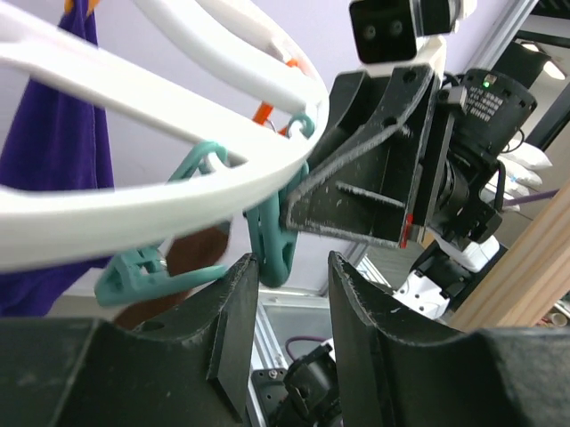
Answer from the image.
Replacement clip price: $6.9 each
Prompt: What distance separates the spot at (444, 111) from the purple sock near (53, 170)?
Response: 275 mm

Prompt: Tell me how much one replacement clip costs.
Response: One replacement clip costs $6.9.

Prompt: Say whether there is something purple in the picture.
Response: Yes, there is something purple on the left side.

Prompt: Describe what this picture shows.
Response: A black-and-white robot arm reaches toward a teal clip on a white curved frame, with purple fabric hanging on the left and the camera's own black gripper fingers at the bottom.

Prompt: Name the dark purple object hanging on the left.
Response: It is a piece of hanging fabric.

